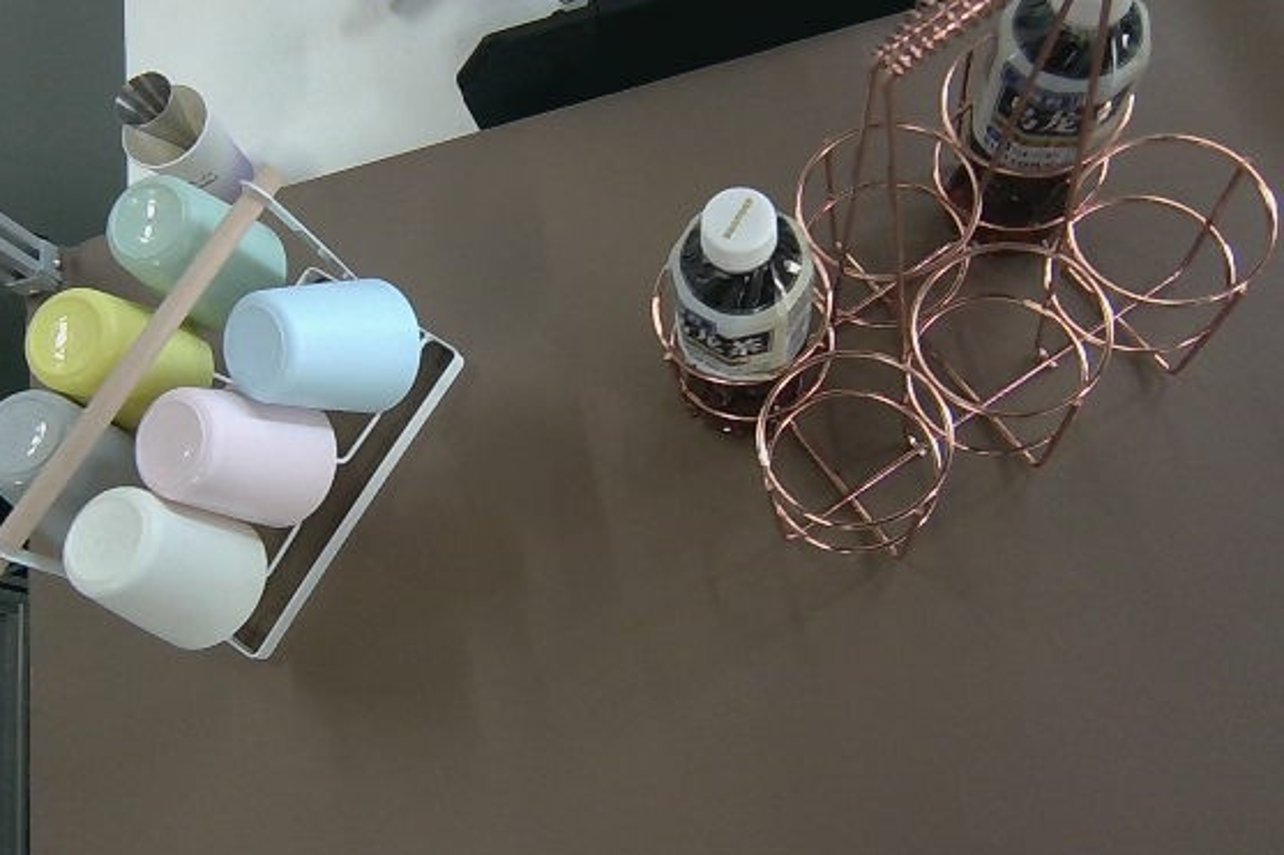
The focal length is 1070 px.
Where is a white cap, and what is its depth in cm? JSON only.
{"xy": [738, 222], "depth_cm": 46.4}
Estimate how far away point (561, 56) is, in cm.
72.5
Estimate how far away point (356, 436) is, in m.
0.697
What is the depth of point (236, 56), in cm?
96.8
